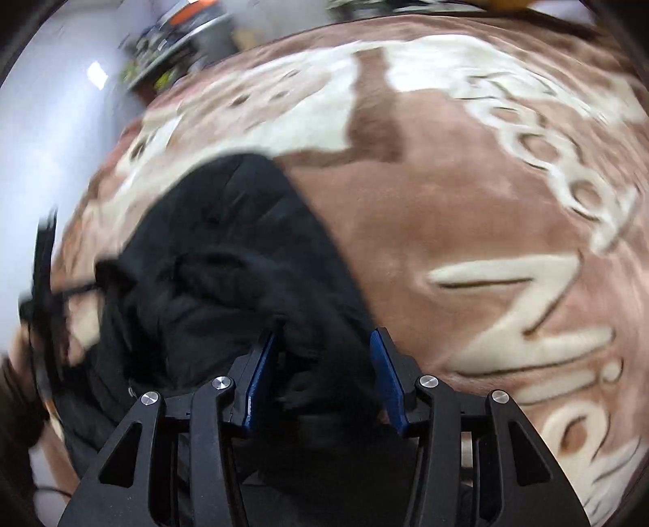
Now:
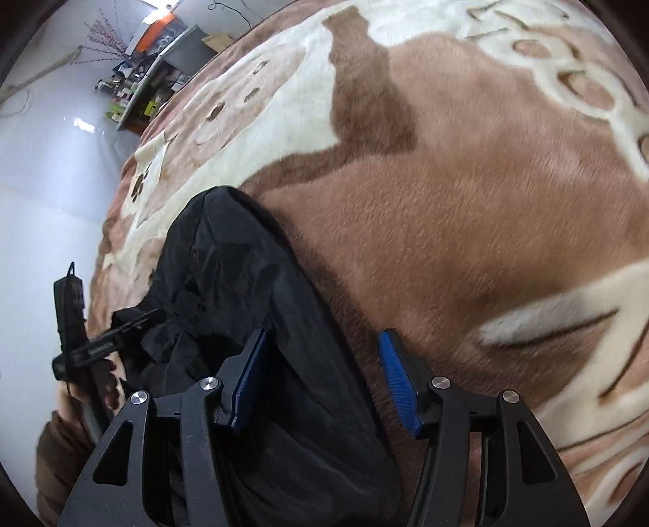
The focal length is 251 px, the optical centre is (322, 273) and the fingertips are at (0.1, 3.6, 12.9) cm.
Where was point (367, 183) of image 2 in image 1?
[365, 176]
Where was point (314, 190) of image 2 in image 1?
[325, 175]
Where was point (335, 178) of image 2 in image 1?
[342, 169]
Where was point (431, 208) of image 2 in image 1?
[405, 196]
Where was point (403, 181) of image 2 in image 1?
[389, 178]
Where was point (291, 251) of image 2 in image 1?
[302, 207]
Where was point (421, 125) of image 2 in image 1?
[408, 148]
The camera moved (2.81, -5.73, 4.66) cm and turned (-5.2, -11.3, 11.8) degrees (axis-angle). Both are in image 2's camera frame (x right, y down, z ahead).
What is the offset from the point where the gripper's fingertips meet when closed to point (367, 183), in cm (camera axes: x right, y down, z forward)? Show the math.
Match in image 1: (365, 176)
Lens distortion: too large to triangulate
Depth by eye ≈ 13.7 cm
Right of the camera ≈ 2.6 cm
Down from the camera ≈ -5.2 cm
Offset = (right, down, depth) - fingertips = (2.6, -5.2, 13.7) - (0.1, 3.6, 12.9) = (2.5, -8.8, 0.8) cm
Between the fingers? no
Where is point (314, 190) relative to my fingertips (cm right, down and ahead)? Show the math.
Match in image 1: (325, 175)
Lens distortion: too large to triangulate
Depth by eye ≈ 15.9 cm
Right of the camera = (x - centre x) × depth / focal length = (314 - 322) × 15.9 / 251 = -0.5 cm
Down from the camera = (y - centre y) × depth / focal length = (190 - 273) × 15.9 / 251 = -5.3 cm
Offset = (right, down, depth) - fingertips = (-0.5, -5.3, 15.9) - (0.1, 3.6, 12.9) = (-0.6, -8.9, 3.0) cm
Between the fingers? no
